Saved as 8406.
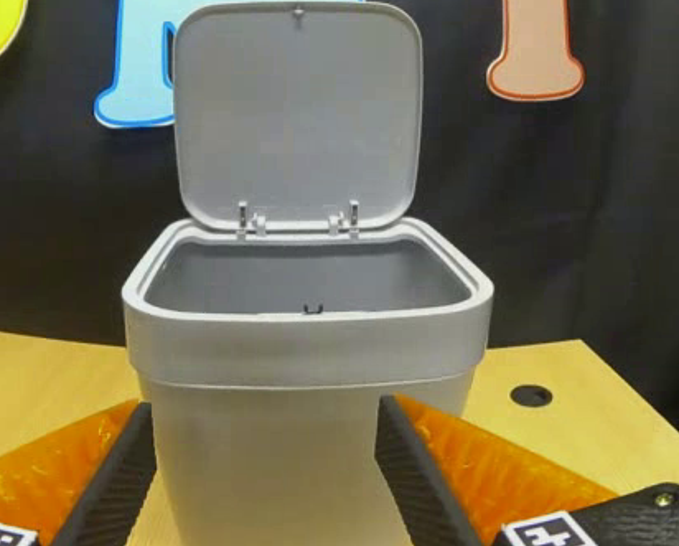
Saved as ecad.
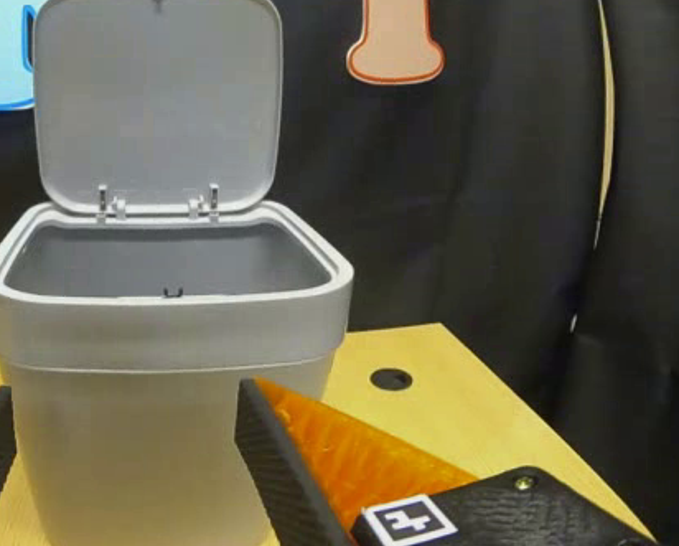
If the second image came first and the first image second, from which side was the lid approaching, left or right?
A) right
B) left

B

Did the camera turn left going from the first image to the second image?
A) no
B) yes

A

